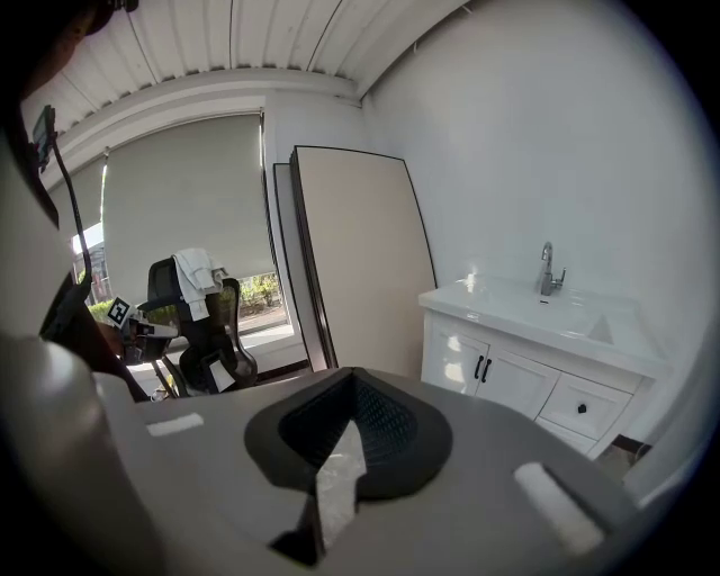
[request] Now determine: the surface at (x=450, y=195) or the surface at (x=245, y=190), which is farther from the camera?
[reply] surface at (x=245, y=190)
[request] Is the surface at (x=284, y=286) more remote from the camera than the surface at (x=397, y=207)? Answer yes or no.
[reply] yes
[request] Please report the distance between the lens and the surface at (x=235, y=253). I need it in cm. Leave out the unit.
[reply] 131
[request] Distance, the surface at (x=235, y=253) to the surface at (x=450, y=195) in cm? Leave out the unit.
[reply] 178
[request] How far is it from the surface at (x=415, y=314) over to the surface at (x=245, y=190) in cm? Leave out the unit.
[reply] 178
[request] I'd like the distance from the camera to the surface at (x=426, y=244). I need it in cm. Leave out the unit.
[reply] 128
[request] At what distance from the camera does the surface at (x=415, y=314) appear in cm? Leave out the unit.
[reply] 119
